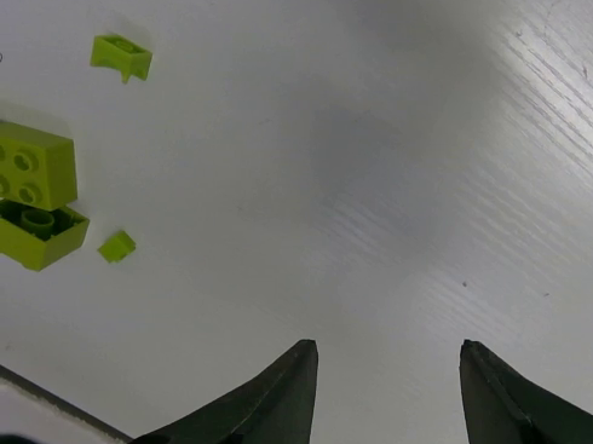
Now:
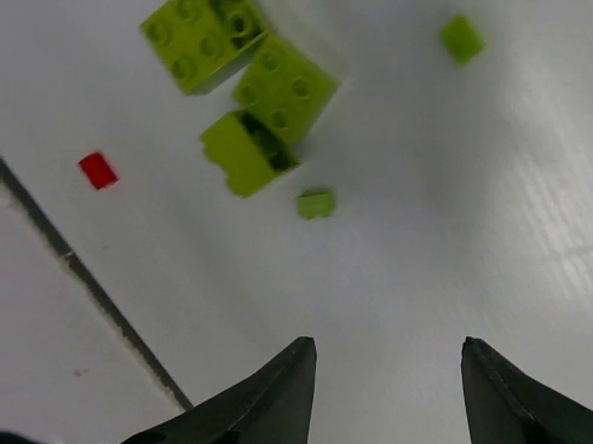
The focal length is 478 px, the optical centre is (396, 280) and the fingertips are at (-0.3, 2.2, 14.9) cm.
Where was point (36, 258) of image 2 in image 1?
out of view
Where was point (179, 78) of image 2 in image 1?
out of view
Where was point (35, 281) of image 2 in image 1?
out of view
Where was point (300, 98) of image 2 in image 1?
[27, 171]
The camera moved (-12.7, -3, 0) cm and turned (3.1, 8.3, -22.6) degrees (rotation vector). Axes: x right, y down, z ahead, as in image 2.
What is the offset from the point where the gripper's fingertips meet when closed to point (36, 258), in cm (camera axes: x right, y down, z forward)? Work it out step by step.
Same point in image 1: out of view, so can't triangulate
Estimated depth ≈ 25.8 cm
Right of the camera ≈ -19.7 cm
Down from the camera ≈ -1.2 cm
Offset = (right, down, depth) - fingertips = (-19.7, -1.2, 25.8) - (-0.3, 2.2, 14.9) = (-19.4, -3.4, 10.9) cm
Would the fingertips close on that exact spot? no
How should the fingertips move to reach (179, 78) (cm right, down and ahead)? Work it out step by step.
Same point in image 1: out of view, so can't triangulate
Estimated depth ≈ 19.6 cm
Right of the camera ≈ -9.0 cm
Down from the camera ≈ -8.4 cm
Offset = (right, down, depth) - fingertips = (-9.0, -8.4, 19.6) - (-0.3, 2.2, 14.9) = (-8.7, -10.6, 4.7) cm
Would the fingertips close on that exact spot? no
